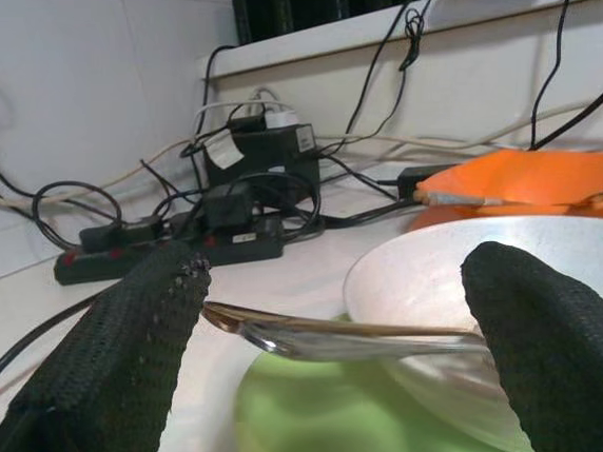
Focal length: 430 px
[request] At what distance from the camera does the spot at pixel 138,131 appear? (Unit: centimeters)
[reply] 66.3
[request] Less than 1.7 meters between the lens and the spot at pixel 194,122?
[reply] Yes
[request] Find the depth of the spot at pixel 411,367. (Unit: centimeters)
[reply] 13.8
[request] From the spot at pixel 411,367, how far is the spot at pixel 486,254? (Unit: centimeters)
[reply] 5.9
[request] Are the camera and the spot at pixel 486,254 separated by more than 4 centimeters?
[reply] Yes
